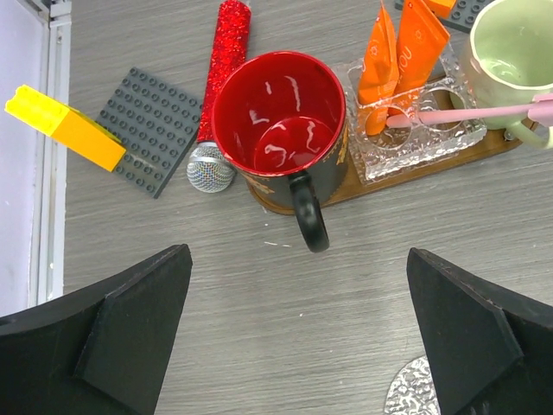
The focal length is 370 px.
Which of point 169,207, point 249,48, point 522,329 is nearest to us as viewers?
point 522,329

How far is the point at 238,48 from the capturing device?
0.437 metres

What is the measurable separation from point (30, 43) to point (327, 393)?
0.625 meters

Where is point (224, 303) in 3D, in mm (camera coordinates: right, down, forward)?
(-54, 101, 398)

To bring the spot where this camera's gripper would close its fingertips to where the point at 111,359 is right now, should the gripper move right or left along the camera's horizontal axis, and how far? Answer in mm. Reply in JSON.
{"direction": "left", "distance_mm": 47}

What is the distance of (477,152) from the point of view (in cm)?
35.4

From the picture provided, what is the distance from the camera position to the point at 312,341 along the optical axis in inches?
14.57

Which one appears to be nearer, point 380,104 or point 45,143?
point 380,104

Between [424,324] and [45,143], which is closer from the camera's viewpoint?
[424,324]

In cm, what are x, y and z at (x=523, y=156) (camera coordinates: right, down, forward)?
(25.6, -5.3, 36.7)

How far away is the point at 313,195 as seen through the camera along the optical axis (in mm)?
275

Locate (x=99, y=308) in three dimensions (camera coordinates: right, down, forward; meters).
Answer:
(-0.040, 0.023, 0.088)

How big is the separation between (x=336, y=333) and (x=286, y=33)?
356 millimetres

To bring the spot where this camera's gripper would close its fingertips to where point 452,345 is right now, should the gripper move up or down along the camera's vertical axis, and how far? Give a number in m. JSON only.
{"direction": "down", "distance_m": 0.020}

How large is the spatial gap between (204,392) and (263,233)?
6.72 inches

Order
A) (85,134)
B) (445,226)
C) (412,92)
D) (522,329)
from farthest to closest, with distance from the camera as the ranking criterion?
(85,134) → (445,226) → (412,92) → (522,329)

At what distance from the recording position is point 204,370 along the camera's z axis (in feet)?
1.267

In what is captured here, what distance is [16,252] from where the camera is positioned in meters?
0.498

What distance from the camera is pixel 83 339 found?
8.1 cm

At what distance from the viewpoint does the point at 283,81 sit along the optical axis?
0.326m

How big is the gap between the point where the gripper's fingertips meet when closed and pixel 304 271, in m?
0.244

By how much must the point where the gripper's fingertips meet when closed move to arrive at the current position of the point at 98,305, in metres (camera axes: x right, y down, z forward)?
(-0.049, 0.004, -0.061)

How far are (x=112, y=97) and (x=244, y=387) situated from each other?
0.375m

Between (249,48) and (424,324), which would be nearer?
(424,324)

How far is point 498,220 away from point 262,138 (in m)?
0.253

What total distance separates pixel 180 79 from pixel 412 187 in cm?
31.3

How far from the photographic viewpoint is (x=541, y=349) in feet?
0.205
